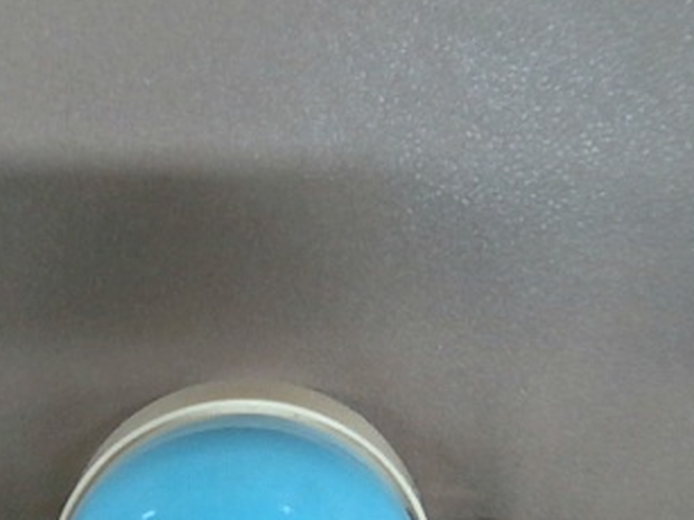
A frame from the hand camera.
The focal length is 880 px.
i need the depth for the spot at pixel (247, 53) 0.143 m
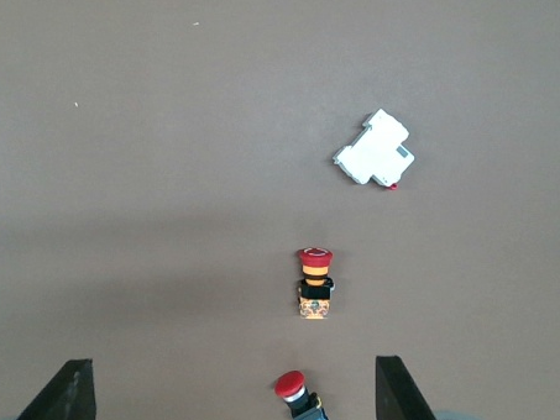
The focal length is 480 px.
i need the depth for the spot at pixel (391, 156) 0.526 m
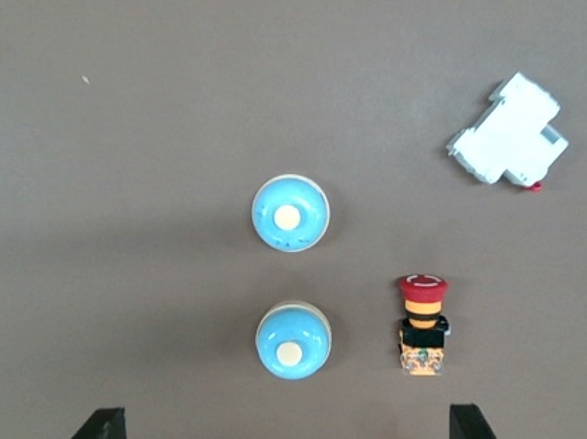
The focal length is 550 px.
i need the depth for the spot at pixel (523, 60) 0.427 m
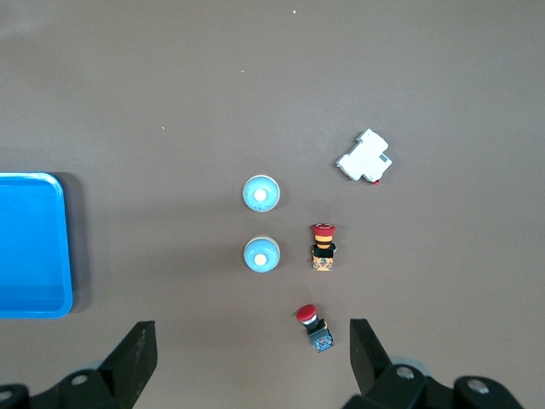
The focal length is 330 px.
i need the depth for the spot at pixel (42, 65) 0.562 m
